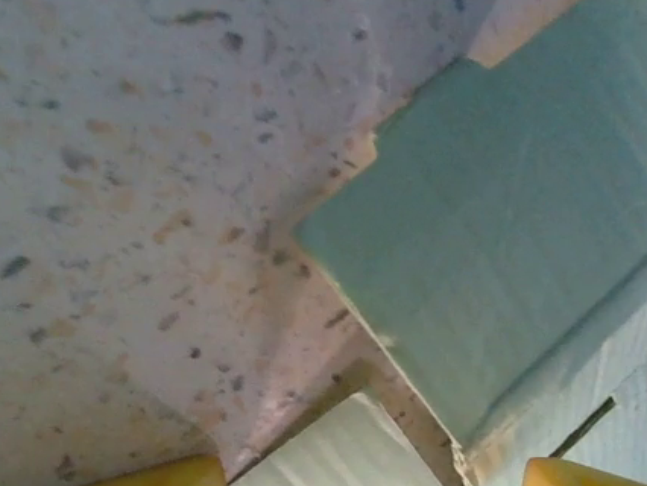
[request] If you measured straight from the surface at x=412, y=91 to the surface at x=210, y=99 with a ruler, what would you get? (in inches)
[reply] 1.1 in
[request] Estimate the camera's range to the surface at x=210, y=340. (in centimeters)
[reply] 7.9 cm
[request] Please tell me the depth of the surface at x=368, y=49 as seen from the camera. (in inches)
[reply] 2.9 in
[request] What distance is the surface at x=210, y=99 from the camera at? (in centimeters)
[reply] 6.4 cm
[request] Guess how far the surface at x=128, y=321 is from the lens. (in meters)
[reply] 0.071 m
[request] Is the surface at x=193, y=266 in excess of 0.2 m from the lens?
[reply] No
